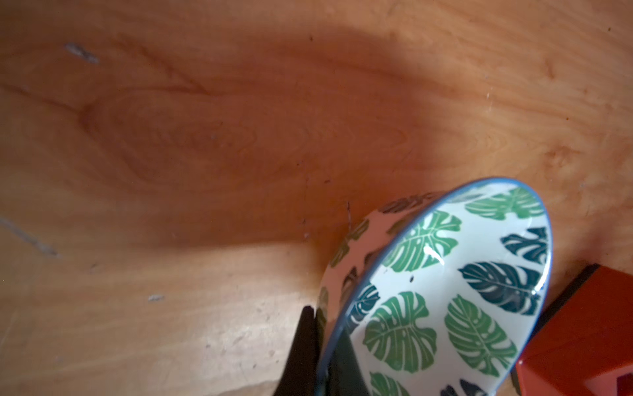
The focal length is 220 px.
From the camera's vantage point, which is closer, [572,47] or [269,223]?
[269,223]

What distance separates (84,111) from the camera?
82mm

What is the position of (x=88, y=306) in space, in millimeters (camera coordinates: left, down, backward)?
(95, 44, -91)

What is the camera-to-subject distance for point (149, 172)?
9.2 cm

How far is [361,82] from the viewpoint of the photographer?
0.392ft

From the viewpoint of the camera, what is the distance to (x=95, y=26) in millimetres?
80

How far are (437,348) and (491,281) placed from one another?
1.85 inches

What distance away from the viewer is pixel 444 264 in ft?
0.43

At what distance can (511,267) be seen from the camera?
0.12m

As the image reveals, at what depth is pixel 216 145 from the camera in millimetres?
99

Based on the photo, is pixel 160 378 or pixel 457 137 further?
pixel 457 137

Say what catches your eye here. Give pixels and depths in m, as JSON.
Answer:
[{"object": "bowl", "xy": [444, 291], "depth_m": 0.133}]

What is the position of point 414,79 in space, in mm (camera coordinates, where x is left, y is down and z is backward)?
(-57, -63, -131)

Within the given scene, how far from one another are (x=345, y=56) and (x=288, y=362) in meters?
0.12

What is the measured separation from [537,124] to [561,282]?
0.562 ft

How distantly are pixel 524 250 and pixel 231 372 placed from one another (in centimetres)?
16.2

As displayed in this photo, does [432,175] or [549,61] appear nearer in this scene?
[432,175]

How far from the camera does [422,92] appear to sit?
0.13 meters
